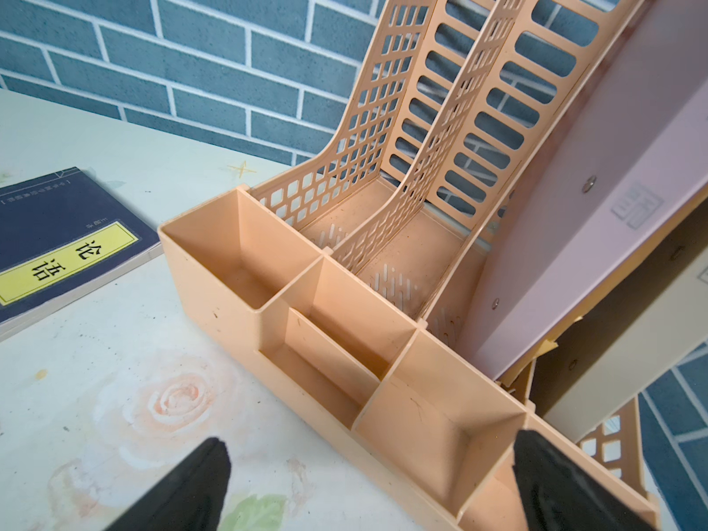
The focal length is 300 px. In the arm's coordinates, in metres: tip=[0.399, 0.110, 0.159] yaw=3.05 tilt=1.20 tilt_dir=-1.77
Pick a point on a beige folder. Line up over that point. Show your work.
Beige folder: at (693, 313)
Where the gripper would land: (305, 504)
Error right in the image ~ 0.133 m
Error up in the image ~ 0.047 m
Image right, in the arm's axes = (cos(yaw), sin(yaw)) = (cos(3.05), sin(3.05)) = (-0.996, 0.091)
Image up, in the arm's axes = (-sin(yaw), cos(yaw)) = (-0.091, -0.996)
Move = error right * image right + error up * image up = 0.133 * (-0.996, 0.091) + 0.047 * (-0.091, -0.996) = (-0.137, -0.035) m
Target = tip + move = (0.399, 0.110) + (-0.137, -0.035) = (0.262, 0.075) m
Length of the move = sqrt((-0.137)**2 + (-0.035)**2) = 0.141 m
Lined up to begin with (within 0.02 m)? 0.141 >= 0.02, so no
